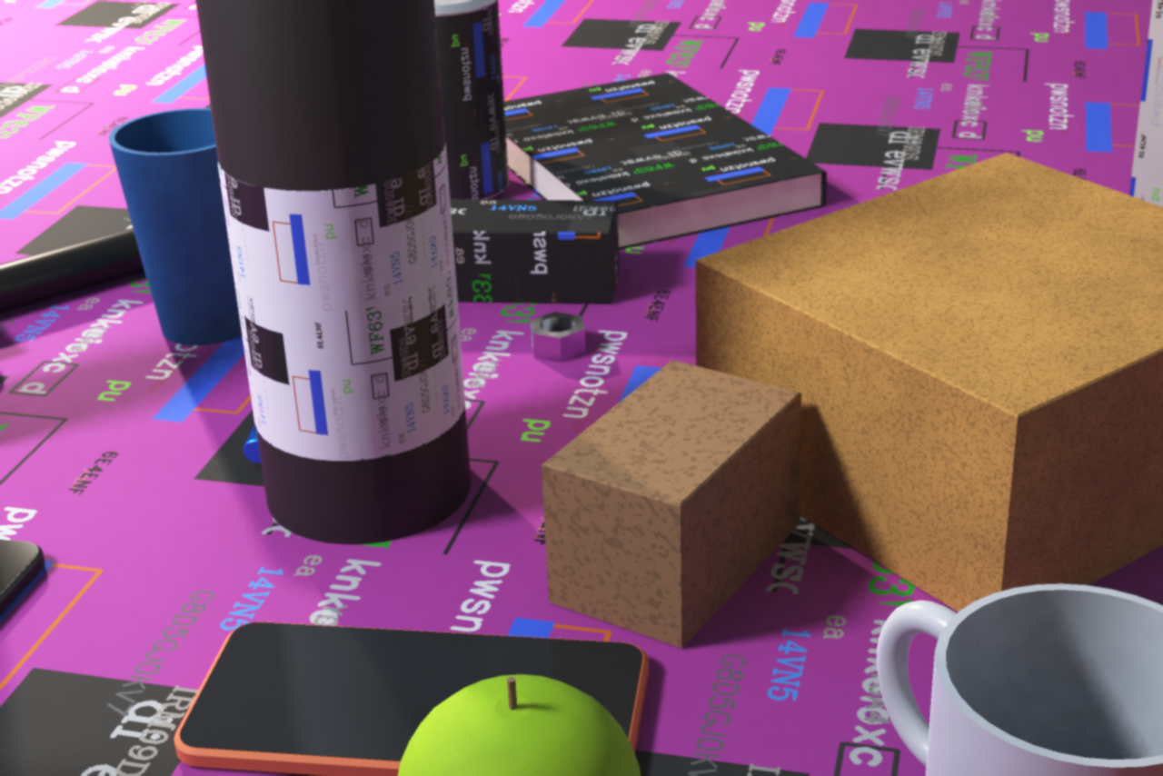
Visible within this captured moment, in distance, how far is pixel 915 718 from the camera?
0.56 m

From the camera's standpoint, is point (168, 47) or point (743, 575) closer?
point (743, 575)

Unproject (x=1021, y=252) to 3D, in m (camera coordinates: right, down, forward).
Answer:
(0.182, -0.056, 0.719)

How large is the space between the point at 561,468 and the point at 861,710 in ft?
0.45

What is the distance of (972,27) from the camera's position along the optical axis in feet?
4.29

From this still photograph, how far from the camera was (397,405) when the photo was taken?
68.9cm

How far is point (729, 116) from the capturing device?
1.09 m

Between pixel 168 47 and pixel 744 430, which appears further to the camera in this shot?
pixel 168 47

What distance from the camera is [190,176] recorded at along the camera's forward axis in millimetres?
830

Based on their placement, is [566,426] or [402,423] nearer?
[402,423]

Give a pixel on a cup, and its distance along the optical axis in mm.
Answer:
(180, 222), 842 mm

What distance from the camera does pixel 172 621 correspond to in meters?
0.67

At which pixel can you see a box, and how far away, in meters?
(964, 373), 0.628 meters

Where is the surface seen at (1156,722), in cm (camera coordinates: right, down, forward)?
(17.3, 10.1, 52.6)

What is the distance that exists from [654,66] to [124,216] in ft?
1.35

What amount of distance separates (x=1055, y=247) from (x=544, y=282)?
0.924 ft

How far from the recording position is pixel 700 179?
3.269 ft

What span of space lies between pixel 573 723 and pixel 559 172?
0.55 metres

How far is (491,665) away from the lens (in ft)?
2.05
